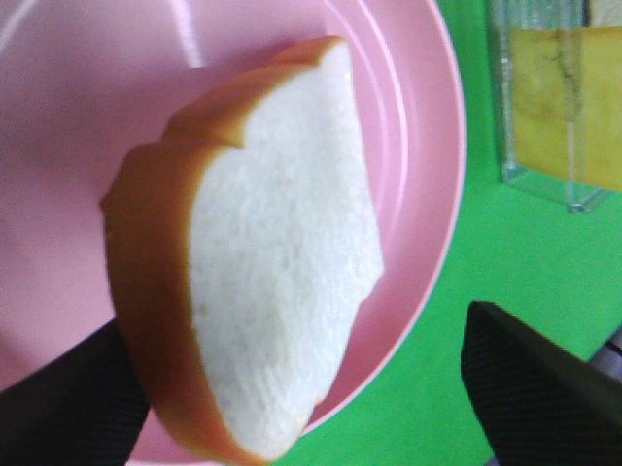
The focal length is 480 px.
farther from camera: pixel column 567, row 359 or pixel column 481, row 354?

Between pixel column 567, row 359 and pixel column 481, row 354, the object deeper in the scene is pixel column 481, row 354.

